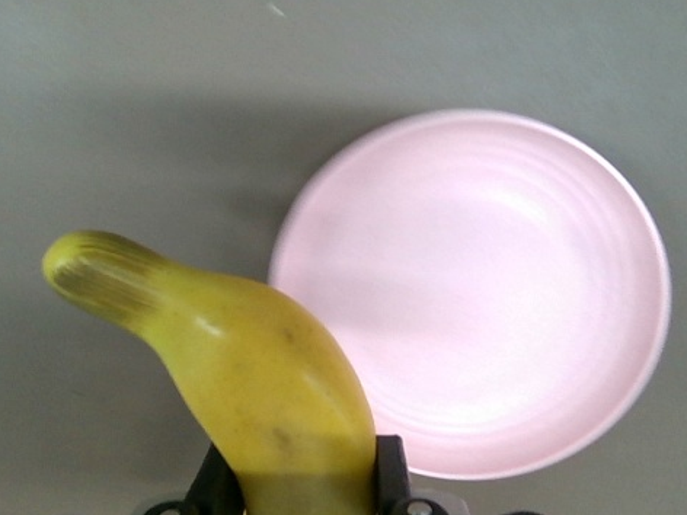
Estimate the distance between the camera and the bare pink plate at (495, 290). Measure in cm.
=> 29.3
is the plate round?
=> yes, it's round
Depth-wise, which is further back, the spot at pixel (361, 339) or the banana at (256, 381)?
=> spot at pixel (361, 339)
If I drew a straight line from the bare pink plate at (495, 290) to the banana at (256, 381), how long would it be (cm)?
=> 19.3
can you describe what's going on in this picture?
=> a black gripper at the bottom edge is holding a shiny yellow object with a curved neck, like a squash or banana. next to it is an empty round pink plate on a plain grey surface.
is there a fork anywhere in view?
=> no, there's no fork in the photo.
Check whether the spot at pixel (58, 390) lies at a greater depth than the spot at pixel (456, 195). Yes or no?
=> yes
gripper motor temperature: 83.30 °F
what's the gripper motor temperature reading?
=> 83.30 °F
